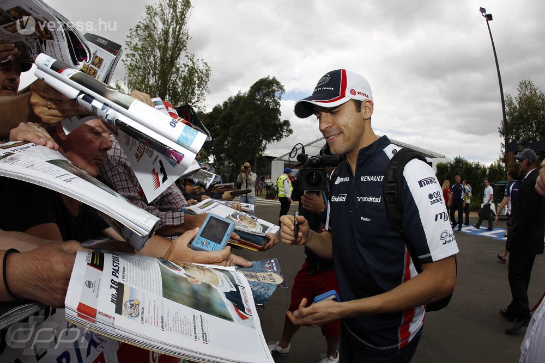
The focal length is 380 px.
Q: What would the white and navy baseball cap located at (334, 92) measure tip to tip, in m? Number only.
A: 0.243
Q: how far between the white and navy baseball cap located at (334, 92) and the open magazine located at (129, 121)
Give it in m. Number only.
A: 0.663
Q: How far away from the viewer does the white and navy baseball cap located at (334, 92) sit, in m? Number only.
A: 1.149
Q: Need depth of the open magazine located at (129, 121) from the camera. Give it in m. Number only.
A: 0.688
